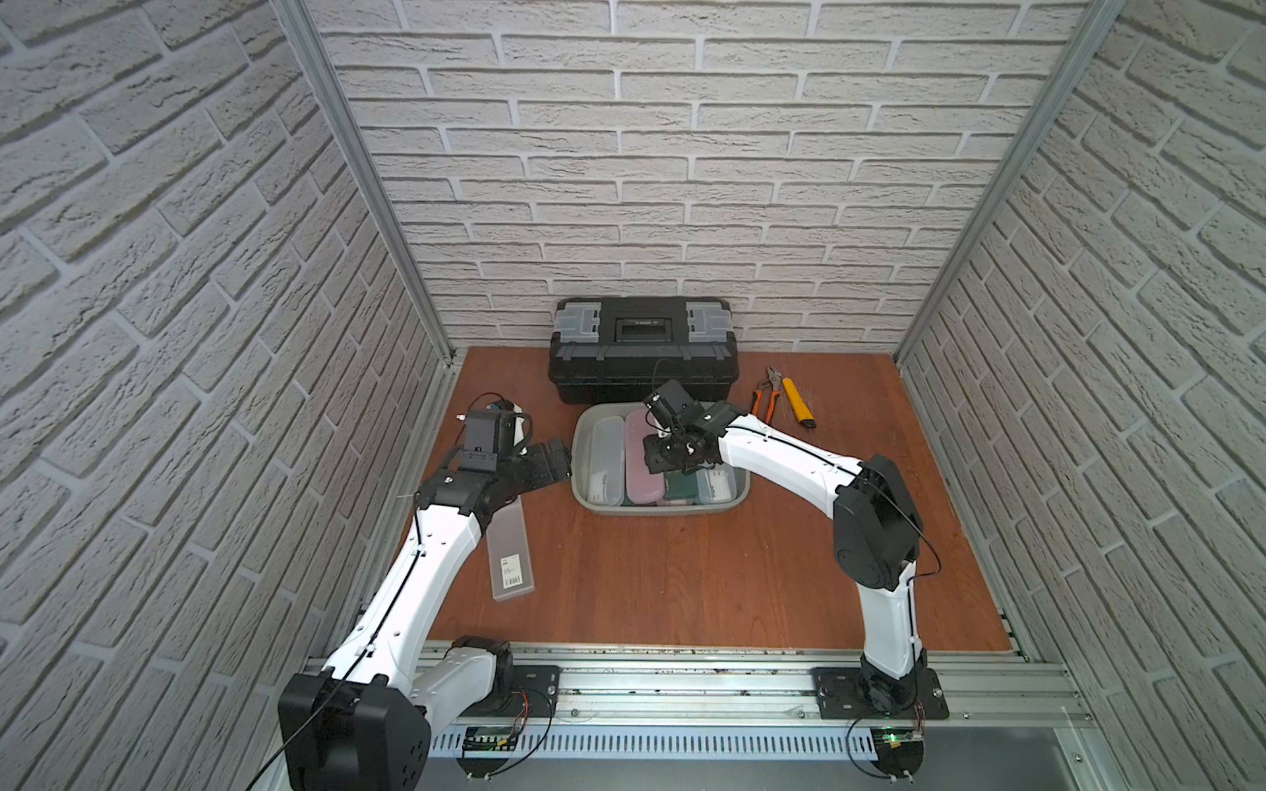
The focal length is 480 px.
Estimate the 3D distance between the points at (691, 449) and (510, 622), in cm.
46.5
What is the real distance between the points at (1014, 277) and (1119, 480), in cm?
40.6
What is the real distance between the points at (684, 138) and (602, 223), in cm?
23.3
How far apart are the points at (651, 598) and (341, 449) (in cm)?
61.2
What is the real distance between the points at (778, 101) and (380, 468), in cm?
103.0
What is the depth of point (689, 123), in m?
0.844
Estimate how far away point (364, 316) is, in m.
0.918
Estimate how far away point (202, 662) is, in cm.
59.5
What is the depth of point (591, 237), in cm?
102.5
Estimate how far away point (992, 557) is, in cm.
94.9
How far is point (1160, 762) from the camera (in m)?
0.642
